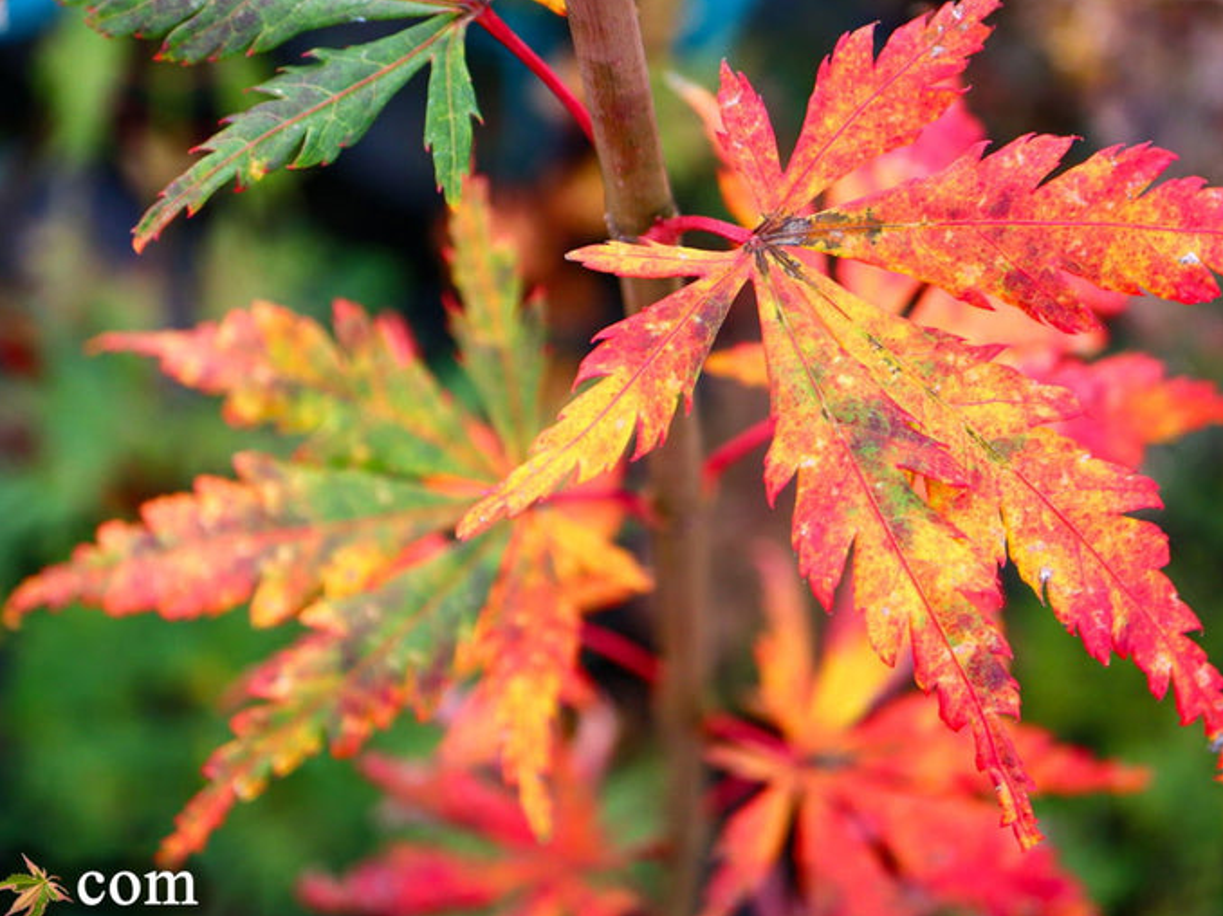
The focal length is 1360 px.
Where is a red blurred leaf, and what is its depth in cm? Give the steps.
Pixel: (500, 884)
Endpoints: (311, 906), (630, 861)
Size in the image = sqrt((630 - 311)^2 + (906 - 861)^2) = 322 px
Actual size: about 4.5 cm
Distance = focal length * actual size / size in the image = 1360 * 4.5 / 322 = 19.0 cm
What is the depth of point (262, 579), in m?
0.144
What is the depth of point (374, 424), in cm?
15.2
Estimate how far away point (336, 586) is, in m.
0.141
